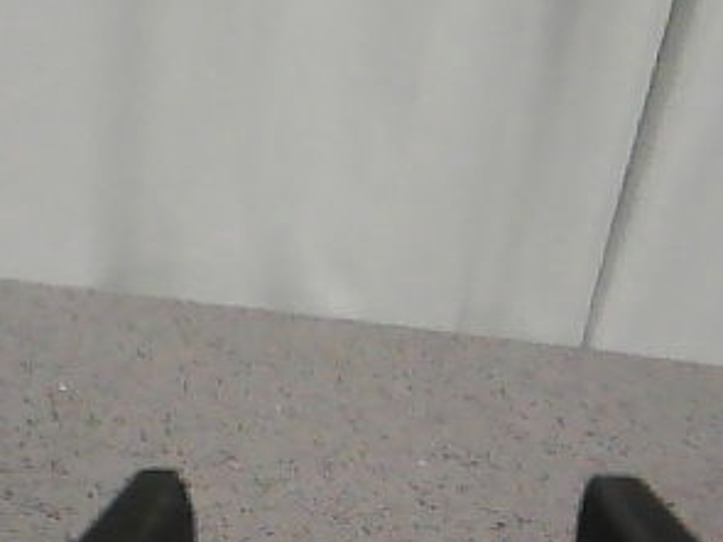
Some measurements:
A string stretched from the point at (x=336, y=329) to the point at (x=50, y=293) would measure 14 centimeters.
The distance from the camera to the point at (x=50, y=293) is 58 centimeters.
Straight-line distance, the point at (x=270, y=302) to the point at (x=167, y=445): 14 centimeters.
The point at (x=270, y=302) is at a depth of 61 centimeters.
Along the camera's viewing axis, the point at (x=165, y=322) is 58 centimeters out.
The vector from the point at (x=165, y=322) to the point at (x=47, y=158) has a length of 9 centimeters.
